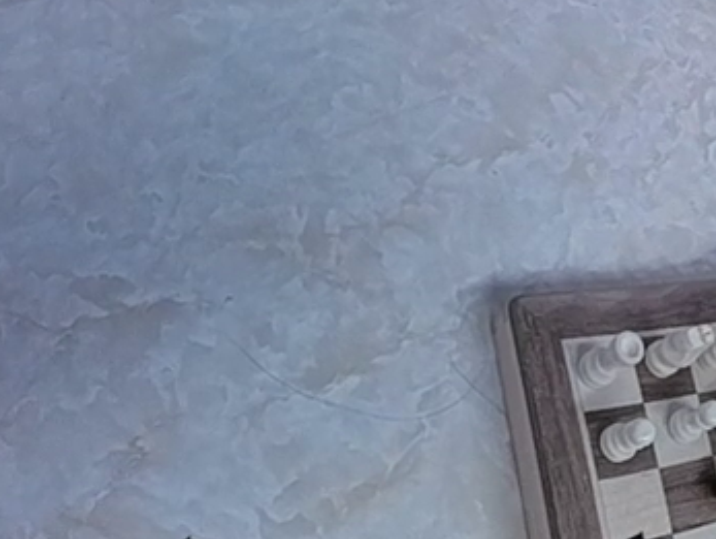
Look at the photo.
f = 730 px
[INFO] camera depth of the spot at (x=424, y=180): 35.5cm
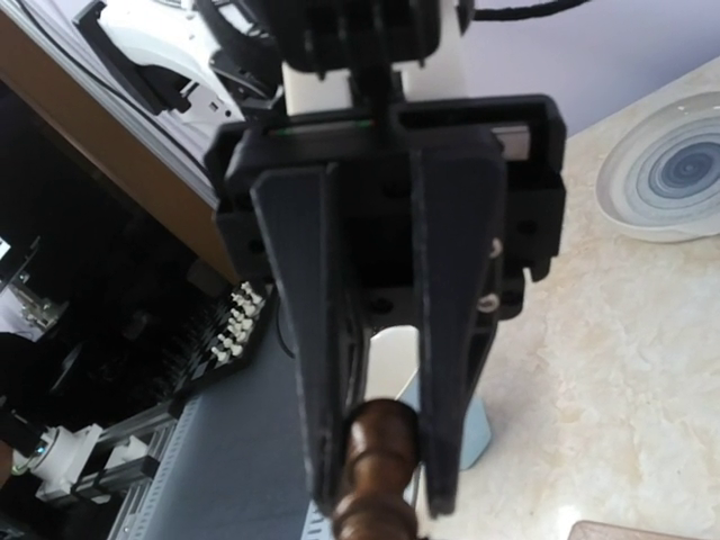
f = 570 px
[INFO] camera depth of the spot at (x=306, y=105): 16.0cm
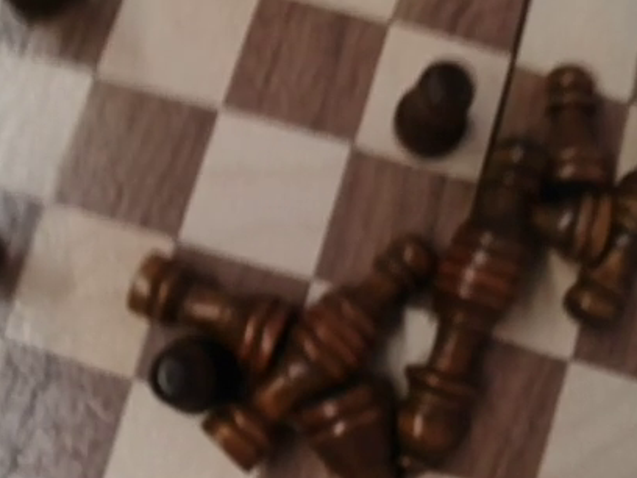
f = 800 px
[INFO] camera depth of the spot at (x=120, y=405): 16.0cm
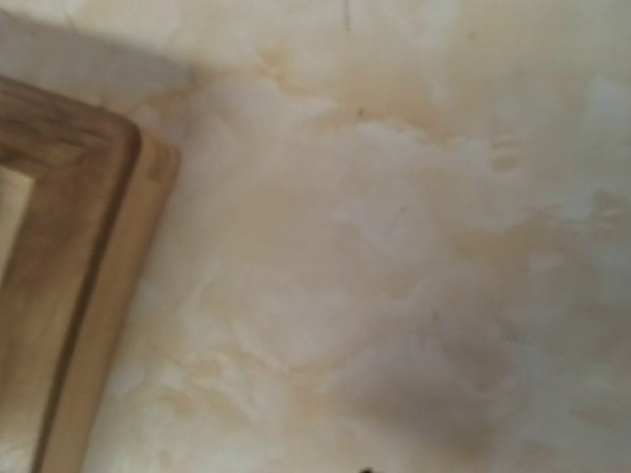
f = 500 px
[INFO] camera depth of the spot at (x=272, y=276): 12.4cm
